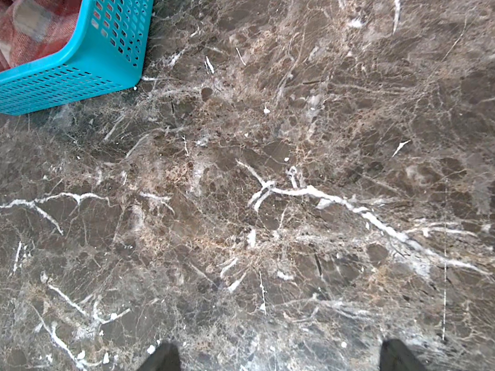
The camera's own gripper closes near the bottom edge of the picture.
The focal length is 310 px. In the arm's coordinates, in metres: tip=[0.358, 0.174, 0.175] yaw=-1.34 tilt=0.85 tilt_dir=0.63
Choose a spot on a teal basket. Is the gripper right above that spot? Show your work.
Teal basket: pixel (96, 66)
Spot straight below the gripper: (363, 313)
Offset right in the picture ≈ -0.258 m
Offset up in the picture ≈ 0.239 m
Picture right, in the arm's axes = (cos(yaw), sin(yaw)) = (cos(-1.34), sin(-1.34)) = (0.229, -0.973)
Picture up, in the arm's axes = (-sin(yaw), cos(yaw)) = (0.973, 0.229)
Move = offset right × picture right + offset up × picture up = -0.258 × (0.229, -0.973) + 0.239 × (0.973, 0.229) = (0.173, 0.306) m
Target = tip + move = (0.358, 0.174) + (0.173, 0.306) = (0.531, 0.480) m
Distance to move = √(0.173² + 0.306²) = 0.352 m
Lined up (within 0.02 m)? 0.352 ≥ 0.02, so no
